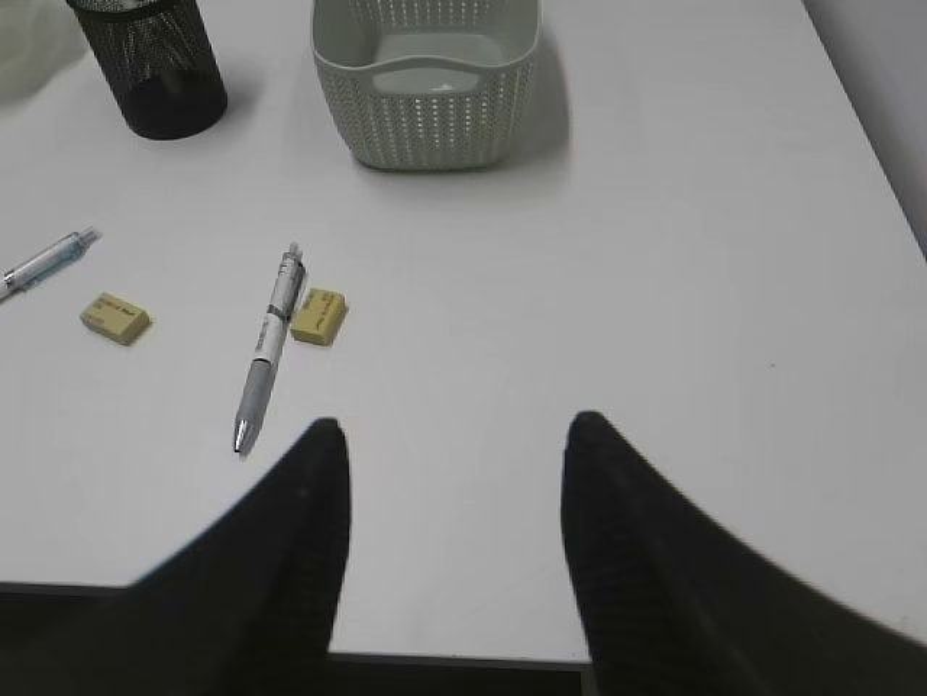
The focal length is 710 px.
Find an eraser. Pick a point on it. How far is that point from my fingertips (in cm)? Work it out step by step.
Where the fingertips would meet: at (459, 470), depth ≈ 12.1 cm
Eraser: at (110, 315), depth ≈ 40.9 cm
Ahead = object depth - fingertip depth = 40.9 - 12.1 = 28.8 cm
Right of the fingertips ≈ -20.2 cm
Down from the fingertips ≈ -2.9 cm
Total distance = √(ahead² + right² + down²) = √(28.8² + (-20.2)² + (-2.9)²) = 35.3 cm
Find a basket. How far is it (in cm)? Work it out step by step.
Pixel: (465, 90)
Edges: (322, 84), (530, 84)
Size in the image = 530 - 322 = 208 px
Physical size ≈ 13.1 cm
Distance from the camera = focal length · physical size / size in the image = 710 · 13.1 / 208 = 44.7 cm
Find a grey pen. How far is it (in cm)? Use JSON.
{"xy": [291, 276], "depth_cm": 43.0}
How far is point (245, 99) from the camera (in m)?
0.552
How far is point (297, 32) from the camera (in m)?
0.608
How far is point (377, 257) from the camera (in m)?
0.449
